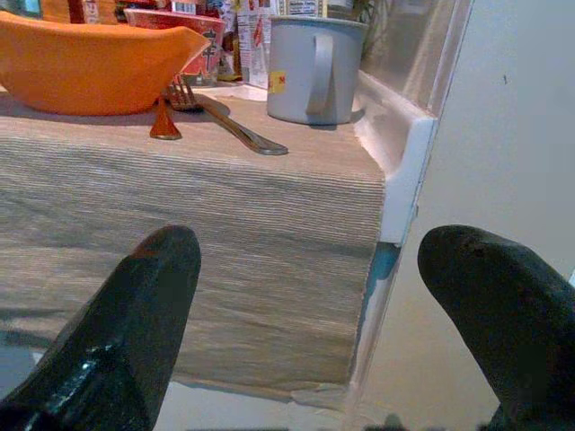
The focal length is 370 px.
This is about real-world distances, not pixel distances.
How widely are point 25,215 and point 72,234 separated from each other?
0.095ft

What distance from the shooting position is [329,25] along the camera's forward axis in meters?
0.26

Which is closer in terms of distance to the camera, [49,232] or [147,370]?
[147,370]

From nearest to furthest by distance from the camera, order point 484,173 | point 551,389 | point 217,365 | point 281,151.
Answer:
point 551,389
point 484,173
point 281,151
point 217,365

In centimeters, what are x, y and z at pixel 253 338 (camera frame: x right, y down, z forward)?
(-2.2, 8.0, 23.6)

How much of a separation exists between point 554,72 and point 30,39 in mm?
249

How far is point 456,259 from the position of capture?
0.282 ft

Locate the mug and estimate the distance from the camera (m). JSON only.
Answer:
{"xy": [310, 67], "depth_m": 0.271}

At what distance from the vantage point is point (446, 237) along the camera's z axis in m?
0.09

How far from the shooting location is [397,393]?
0.24 metres

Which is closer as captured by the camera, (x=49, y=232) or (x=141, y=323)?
(x=141, y=323)

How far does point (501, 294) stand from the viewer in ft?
0.23

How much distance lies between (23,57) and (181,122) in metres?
0.09

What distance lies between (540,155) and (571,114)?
1.9 centimetres

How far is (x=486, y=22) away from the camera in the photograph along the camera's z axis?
140 mm

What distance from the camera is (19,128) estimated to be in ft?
0.67

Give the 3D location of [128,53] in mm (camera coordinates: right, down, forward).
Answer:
(-96, -97, 213)

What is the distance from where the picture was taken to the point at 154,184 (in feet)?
0.63
